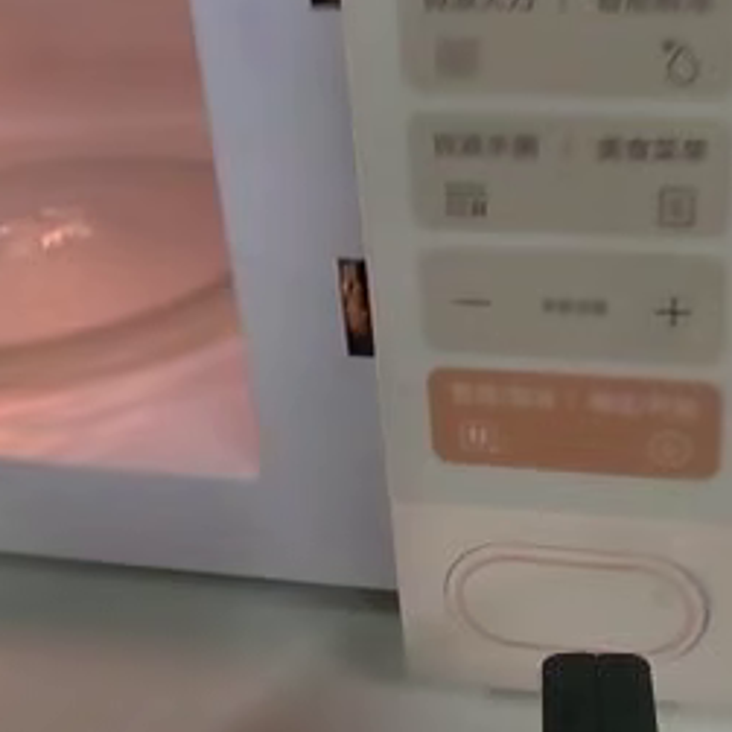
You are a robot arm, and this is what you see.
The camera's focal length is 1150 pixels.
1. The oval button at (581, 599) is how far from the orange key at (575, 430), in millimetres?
44 mm
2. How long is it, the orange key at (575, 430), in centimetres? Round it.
6 cm
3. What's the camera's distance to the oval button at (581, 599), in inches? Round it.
10 in
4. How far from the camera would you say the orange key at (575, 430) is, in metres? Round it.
0.23 m
